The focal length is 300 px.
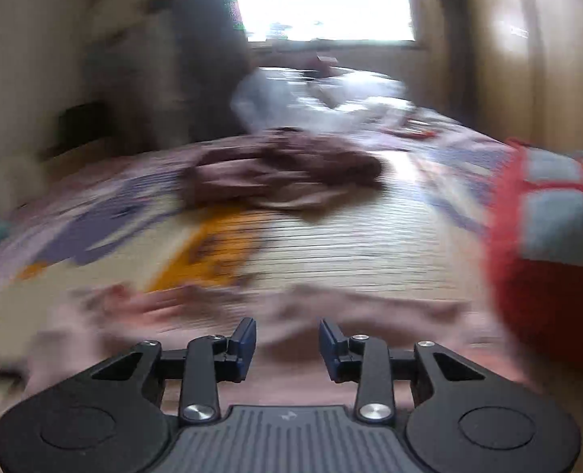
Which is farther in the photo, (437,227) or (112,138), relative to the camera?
(112,138)

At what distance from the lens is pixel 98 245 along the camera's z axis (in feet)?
1.412

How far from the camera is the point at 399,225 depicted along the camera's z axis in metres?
0.342

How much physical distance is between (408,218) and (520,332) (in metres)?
0.217

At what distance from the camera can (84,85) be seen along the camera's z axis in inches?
56.13

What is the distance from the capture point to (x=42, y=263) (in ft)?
1.336

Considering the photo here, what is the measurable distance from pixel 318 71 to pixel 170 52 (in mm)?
865

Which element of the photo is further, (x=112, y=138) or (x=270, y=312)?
(x=112, y=138)

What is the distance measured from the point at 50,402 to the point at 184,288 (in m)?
0.257

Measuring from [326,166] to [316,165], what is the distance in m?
0.018

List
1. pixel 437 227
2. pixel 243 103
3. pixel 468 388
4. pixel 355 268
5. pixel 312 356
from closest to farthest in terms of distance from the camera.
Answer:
pixel 468 388 → pixel 312 356 → pixel 355 268 → pixel 437 227 → pixel 243 103

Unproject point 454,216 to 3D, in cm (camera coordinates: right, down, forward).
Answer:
(20.7, -2.7, 34.2)

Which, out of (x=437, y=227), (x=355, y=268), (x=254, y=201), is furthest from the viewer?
(x=254, y=201)

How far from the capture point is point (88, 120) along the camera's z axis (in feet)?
4.530

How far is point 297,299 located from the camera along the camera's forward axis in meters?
0.256

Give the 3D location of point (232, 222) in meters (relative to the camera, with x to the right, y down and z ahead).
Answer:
(-0.084, -0.020, 0.425)

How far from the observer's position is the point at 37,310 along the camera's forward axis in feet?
0.947

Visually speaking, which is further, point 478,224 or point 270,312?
point 478,224

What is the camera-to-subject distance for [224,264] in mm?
327

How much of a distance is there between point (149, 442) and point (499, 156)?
0.721 metres

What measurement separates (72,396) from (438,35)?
2.050 m

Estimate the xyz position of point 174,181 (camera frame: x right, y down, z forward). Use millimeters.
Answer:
(-280, -135, 674)

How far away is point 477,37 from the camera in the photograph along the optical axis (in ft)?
3.943
